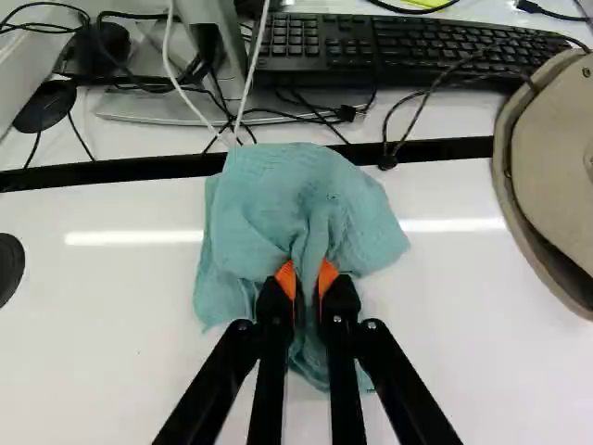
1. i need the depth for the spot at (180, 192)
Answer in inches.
About 9.4 inches.
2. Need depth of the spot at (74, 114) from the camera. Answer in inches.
About 10.5 inches.
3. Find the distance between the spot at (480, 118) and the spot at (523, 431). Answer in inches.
About 12.5 inches.
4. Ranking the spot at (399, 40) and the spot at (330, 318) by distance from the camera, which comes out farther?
The spot at (399, 40).
